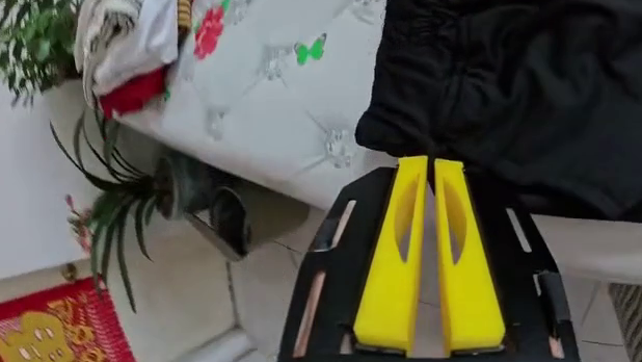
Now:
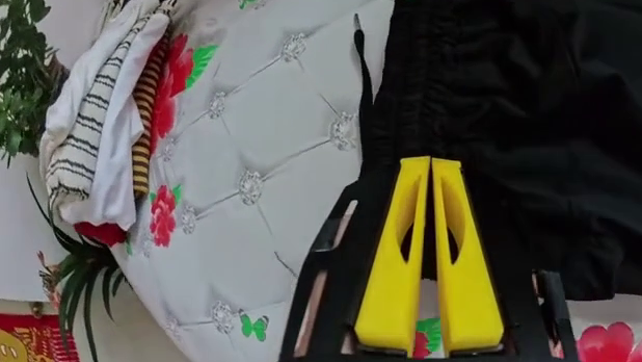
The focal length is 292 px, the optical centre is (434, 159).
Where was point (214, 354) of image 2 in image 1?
[262, 121]
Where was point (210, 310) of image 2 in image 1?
[261, 74]
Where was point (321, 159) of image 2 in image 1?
out of view
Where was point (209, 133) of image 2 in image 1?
out of view
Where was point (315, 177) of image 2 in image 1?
out of view
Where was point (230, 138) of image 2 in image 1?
out of view
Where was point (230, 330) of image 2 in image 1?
[282, 76]
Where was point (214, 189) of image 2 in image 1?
out of view
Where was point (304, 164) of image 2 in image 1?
out of view
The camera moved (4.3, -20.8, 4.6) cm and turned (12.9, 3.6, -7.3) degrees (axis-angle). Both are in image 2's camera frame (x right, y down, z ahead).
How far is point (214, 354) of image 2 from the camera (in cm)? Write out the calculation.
Same point in image 1: (262, 121)
Lens distortion: too large to triangulate
Depth ≈ 21.3 cm
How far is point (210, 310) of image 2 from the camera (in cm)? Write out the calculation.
Same point in image 1: (261, 74)
Lens distortion: too large to triangulate
Depth ≈ 22.5 cm
